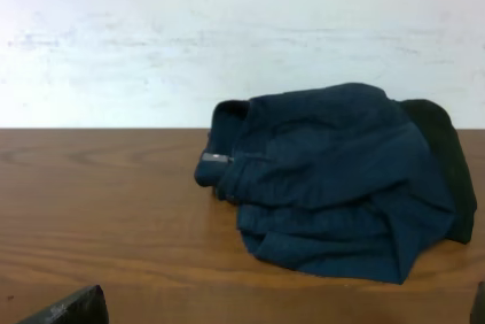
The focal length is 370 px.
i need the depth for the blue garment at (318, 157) That's 0.404 metres.
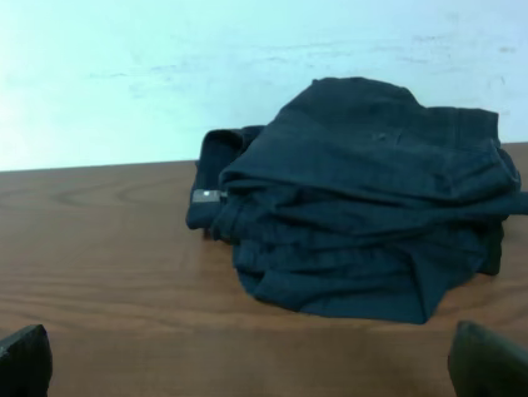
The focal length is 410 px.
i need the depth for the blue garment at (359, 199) That's 0.353 metres.
